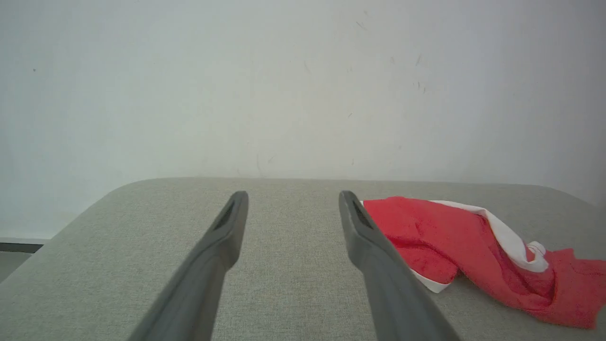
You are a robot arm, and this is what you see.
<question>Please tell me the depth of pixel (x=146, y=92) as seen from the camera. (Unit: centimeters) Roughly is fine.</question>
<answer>55cm.</answer>
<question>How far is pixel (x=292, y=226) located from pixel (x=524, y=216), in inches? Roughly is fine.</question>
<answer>16in.</answer>
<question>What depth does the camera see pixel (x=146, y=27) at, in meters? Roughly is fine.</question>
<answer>0.48m.</answer>
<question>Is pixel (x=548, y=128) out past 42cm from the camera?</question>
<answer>Yes.</answer>
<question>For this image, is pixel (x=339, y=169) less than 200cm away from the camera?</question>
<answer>Yes.</answer>
